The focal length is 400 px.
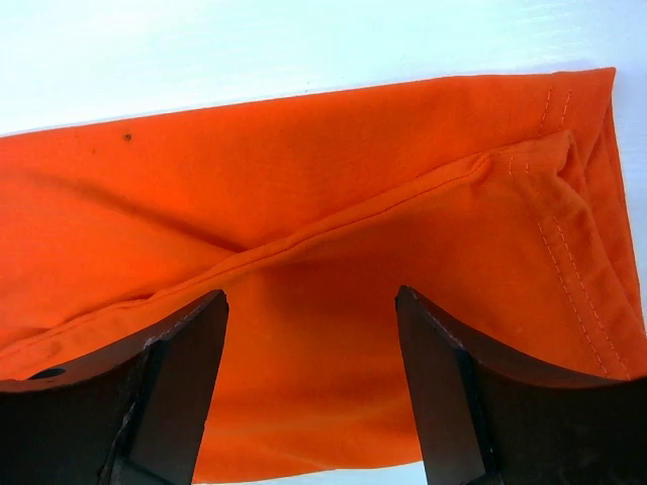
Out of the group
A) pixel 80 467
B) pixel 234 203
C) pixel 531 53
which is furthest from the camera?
pixel 234 203

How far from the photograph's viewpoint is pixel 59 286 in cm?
20.7

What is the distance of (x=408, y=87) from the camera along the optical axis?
0.156 meters

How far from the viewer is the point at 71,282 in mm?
205

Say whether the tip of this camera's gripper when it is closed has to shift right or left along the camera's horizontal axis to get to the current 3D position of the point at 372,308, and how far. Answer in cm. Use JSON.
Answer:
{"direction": "right", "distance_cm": 2.6}

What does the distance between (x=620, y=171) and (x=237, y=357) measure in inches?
6.91

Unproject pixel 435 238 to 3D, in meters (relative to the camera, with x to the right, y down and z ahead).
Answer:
(0.045, -0.003, 0.163)

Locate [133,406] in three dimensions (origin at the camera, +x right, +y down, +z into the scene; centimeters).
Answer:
(-3.7, 3.1, 7.7)

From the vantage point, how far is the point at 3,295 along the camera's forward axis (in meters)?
0.217

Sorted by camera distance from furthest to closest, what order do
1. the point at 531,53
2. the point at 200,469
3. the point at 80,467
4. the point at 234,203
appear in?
the point at 200,469 → the point at 234,203 → the point at 531,53 → the point at 80,467

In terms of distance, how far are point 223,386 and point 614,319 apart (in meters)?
0.169

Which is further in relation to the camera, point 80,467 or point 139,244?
point 139,244

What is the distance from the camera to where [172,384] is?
0.313 ft

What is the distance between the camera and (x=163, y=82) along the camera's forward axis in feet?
0.586

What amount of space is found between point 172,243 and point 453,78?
141 mm

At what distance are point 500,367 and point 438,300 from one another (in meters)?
0.094

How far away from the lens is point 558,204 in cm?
14.0

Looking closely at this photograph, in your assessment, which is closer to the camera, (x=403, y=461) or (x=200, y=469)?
(x=403, y=461)

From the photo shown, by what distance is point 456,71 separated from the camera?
0.152 m

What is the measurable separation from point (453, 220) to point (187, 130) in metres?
0.122

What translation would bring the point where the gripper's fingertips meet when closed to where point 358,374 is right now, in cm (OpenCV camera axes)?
(2.0, 3.9, 3.2)

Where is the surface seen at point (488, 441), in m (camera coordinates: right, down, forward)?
(0.027, 0.033, 0.066)

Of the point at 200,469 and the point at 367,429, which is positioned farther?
the point at 200,469

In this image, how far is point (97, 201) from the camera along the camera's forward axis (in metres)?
0.193

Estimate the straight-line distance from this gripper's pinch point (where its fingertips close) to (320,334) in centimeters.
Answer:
3.8

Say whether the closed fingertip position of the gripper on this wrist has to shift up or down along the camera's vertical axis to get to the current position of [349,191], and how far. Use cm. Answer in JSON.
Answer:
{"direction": "up", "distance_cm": 4.2}

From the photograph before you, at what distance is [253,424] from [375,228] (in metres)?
0.115
